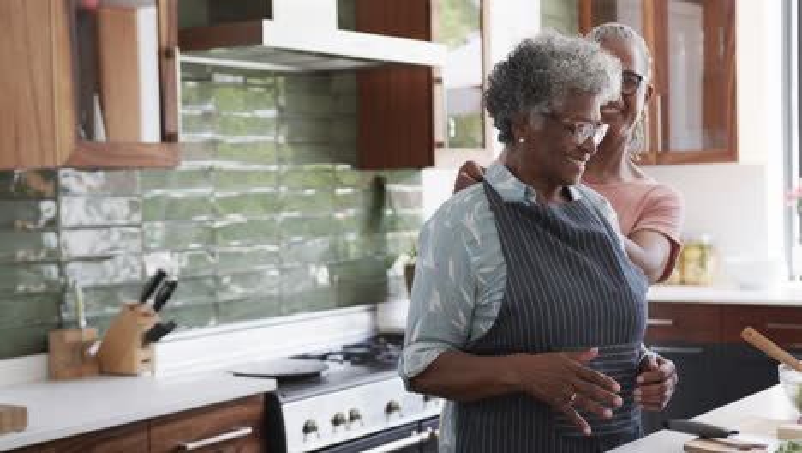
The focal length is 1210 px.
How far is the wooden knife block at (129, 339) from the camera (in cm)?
364.1
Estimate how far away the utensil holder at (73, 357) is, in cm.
360.5
